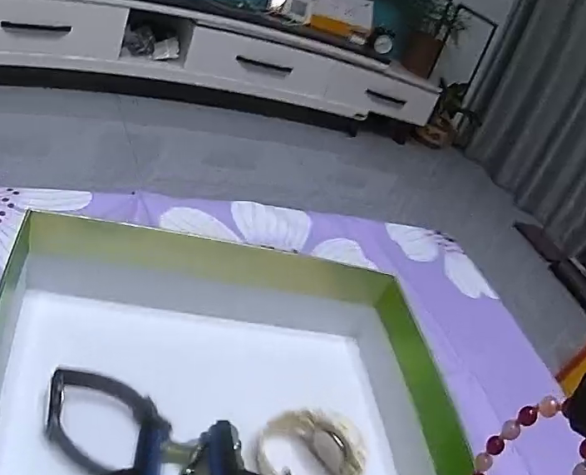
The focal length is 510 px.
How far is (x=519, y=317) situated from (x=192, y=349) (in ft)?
4.901

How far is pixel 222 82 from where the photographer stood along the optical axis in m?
1.842

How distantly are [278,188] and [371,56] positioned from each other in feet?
2.845

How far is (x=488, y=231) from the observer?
2046 millimetres

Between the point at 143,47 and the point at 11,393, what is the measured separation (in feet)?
5.453

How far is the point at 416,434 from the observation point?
322mm

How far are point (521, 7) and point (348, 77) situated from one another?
1279mm

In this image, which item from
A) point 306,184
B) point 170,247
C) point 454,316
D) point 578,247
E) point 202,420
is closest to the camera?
point 202,420

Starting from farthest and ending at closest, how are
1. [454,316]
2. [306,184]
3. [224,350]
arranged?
[306,184] > [454,316] > [224,350]

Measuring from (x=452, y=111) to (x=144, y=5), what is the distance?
5.646 feet

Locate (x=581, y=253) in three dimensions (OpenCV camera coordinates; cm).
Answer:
(138.5, 2.8, 215.3)

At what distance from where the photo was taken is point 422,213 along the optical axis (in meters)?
1.883

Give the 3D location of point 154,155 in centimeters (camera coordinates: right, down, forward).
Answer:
(-40.1, -24.8, 145.9)

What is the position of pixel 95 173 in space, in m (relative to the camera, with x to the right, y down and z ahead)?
(-0.516, -0.181, 1.278)

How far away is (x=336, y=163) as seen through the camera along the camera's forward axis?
192.6 cm

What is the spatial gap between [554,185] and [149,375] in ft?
8.355

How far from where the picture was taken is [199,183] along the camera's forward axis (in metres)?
1.433

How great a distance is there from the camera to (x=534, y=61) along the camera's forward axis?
2428mm

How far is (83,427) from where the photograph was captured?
26.2cm

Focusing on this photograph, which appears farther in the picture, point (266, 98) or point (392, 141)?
point (392, 141)

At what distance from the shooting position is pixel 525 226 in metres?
2.255

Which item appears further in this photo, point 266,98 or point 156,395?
point 266,98
